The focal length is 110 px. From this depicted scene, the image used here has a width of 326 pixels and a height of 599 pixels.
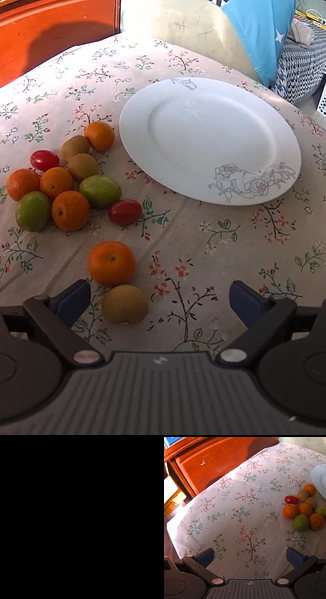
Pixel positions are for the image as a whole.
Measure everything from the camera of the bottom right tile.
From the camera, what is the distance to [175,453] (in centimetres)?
19.3

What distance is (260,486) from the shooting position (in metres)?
0.278

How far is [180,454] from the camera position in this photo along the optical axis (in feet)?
0.699

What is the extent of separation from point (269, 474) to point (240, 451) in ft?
0.443

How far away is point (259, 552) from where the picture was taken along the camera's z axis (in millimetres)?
184

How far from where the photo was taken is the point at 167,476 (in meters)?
0.326

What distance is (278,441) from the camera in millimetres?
426

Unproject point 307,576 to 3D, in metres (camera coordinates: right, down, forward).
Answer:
(0.040, 0.038, 0.057)

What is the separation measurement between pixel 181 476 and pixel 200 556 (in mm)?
252

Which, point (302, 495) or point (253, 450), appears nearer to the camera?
point (302, 495)

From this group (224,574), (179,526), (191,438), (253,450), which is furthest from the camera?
(253,450)

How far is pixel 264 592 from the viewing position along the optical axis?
5.0 centimetres

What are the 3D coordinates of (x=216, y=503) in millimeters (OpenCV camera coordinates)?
(-71, -37, 273)

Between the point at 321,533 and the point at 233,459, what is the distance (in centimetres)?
33.1

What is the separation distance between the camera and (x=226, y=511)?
0.827 ft

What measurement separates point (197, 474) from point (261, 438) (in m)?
0.280

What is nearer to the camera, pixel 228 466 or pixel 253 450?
pixel 228 466

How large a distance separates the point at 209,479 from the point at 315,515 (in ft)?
0.988

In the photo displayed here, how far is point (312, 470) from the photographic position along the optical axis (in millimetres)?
260

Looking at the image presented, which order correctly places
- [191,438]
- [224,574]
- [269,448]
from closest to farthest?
1. [224,574]
2. [191,438]
3. [269,448]

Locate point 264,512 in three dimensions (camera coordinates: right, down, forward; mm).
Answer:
(40, -11, 230)

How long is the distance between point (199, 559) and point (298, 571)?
92 millimetres
